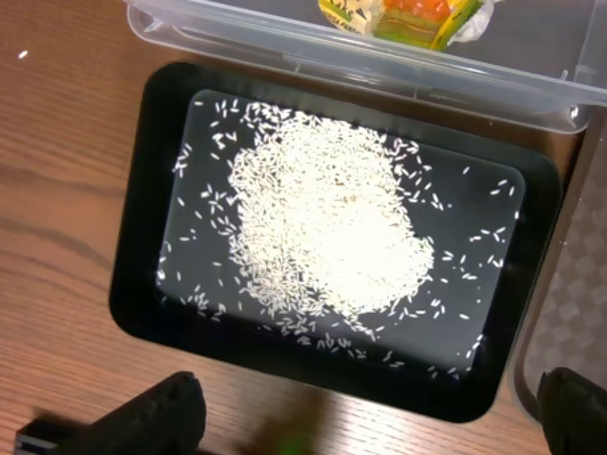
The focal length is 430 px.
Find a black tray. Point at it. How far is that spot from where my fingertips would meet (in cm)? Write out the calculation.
Where the fingertips would meet: at (363, 393), depth ≈ 9.5 cm
Black tray: at (233, 337), depth ≈ 33.0 cm
Forward = object depth - fingertip depth = 33.0 - 9.5 = 23.5 cm
Right of the fingertips ≈ -10.2 cm
Down from the fingertips ≈ 4.1 cm
Distance = √(forward² + right² + down²) = √(23.5² + (-10.2)² + 4.1²) = 25.9 cm
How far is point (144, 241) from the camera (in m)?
0.313
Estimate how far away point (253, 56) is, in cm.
30.2
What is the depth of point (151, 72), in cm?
31.0
